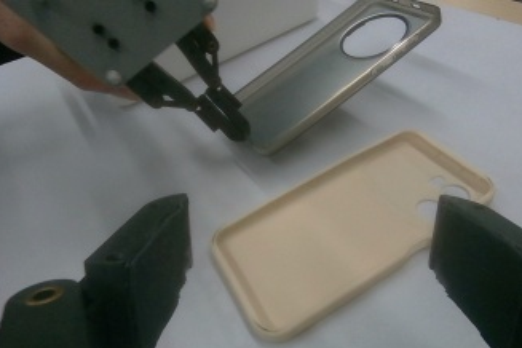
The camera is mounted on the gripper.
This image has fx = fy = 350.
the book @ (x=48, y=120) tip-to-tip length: Book not found
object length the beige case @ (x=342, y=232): 171 mm
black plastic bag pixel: No black plastic bag in view
